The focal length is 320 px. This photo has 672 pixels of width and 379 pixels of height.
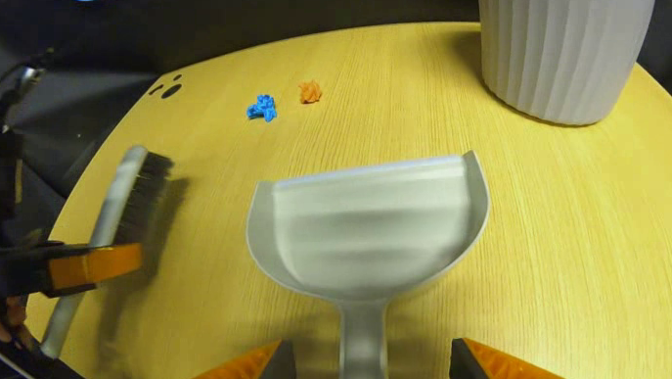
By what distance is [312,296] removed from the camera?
228mm

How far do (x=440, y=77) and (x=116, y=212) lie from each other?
0.42 metres

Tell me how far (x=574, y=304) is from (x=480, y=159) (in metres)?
0.18

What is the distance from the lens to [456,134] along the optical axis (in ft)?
1.03

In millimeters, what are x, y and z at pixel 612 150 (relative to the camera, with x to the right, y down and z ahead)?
(301, -58, 243)

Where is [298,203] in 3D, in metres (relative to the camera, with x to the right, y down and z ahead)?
(-0.036, 0.015, 0.302)

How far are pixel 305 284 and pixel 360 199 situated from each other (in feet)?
0.33

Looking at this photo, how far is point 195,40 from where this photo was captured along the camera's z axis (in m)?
0.60

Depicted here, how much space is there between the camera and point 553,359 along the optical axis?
152 mm

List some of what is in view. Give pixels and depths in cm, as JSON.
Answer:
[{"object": "grey dustpan", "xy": [367, 229], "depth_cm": 26.6}, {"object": "white ribbed bin", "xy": [562, 28], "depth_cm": 19.0}]

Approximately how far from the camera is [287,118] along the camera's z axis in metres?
0.41

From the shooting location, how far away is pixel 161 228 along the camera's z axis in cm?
34.2

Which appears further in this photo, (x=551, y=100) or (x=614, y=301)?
(x=551, y=100)

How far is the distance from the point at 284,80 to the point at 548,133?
1.306 feet

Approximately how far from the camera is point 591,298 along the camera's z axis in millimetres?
169

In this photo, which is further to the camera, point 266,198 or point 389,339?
point 266,198

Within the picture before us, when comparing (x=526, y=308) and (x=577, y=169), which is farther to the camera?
(x=577, y=169)

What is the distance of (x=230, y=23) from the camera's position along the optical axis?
1.844 feet
